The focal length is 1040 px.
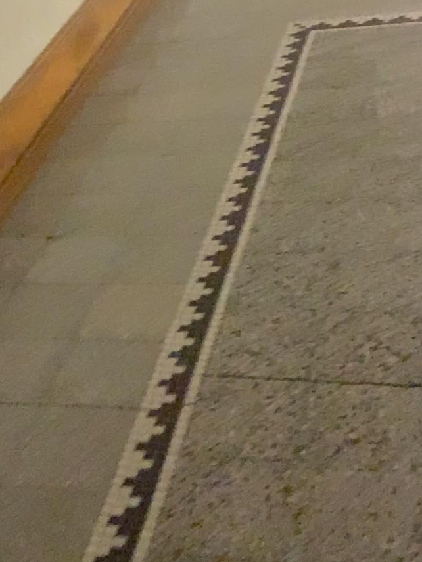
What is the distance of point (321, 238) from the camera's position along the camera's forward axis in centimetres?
234

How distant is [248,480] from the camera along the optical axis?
1797 millimetres

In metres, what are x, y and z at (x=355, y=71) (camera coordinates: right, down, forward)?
(0.42, -0.60, 2.98)

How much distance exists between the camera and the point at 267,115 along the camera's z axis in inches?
112

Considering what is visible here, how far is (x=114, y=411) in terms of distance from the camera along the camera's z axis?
1977 millimetres

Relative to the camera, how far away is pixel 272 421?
190 centimetres

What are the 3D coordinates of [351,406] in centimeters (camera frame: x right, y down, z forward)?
(24, 22, 190)

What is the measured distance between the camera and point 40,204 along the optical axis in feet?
8.67

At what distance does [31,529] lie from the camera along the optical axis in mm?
1781

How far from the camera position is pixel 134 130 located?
114 inches

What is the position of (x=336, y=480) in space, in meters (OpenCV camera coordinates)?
(0.20, 0.32, 1.77)

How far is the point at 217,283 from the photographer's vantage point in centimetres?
226
